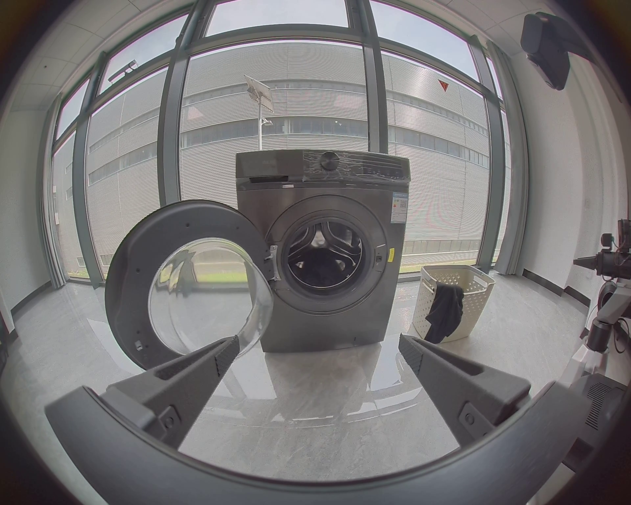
- Depth reading at the point at <423, 131> (inches)?
- About 41 inches
- Depth reading at the point at <275, 157> (inches)?
- About 18 inches
- Depth reading at the point at <376, 386> (inches)?
- About 22 inches
- Depth reading at the point at <373, 400> (inches)?
- About 19 inches
- Depth reading at the point at <424, 280> (inches)?
- About 30 inches
- Depth reading at the point at <381, 380> (inches)?
- About 23 inches
- The point at <463, 240>: less than 30 inches from camera? Write 1 for yes and 0 for no.
- 0
- Quick check: how far is the point at <463, 240> from the point at <423, 131> (inches)?
- About 44 inches
